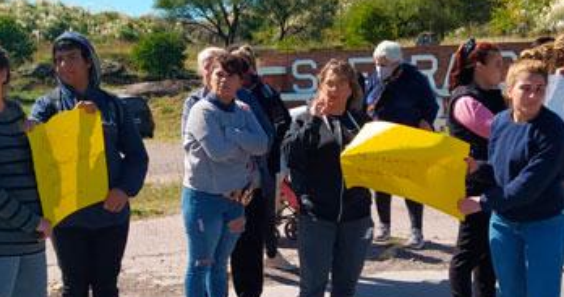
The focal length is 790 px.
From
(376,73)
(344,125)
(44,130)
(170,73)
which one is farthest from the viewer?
(170,73)

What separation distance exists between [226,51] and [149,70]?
100 feet

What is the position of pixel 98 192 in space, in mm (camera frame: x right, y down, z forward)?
(-968, 231, 4119)

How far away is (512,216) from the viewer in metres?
4.20

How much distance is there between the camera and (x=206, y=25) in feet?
183

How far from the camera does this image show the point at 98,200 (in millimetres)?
4143

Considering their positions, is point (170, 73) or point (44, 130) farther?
point (170, 73)

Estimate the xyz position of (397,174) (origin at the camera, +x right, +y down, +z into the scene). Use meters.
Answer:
(0.65, 0.15, 4.43)

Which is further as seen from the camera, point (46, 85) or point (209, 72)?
point (46, 85)

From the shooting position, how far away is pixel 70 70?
4.23 metres

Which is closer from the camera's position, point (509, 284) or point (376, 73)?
point (509, 284)

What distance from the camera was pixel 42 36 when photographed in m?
49.2

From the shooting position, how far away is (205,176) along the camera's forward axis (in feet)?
16.4

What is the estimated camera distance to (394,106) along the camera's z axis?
21.5 feet

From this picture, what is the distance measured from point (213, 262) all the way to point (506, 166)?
79.8 inches

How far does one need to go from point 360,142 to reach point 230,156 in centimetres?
89

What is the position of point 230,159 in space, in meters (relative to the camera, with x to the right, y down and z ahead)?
(-0.32, 0.07, 4.98)

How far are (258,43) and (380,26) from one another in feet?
53.1

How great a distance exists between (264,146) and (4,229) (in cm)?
183

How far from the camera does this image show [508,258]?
14.1ft

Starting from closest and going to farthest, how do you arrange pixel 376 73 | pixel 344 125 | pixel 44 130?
pixel 44 130 < pixel 344 125 < pixel 376 73

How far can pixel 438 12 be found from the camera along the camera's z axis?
45079 millimetres

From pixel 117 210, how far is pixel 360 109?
5.28ft
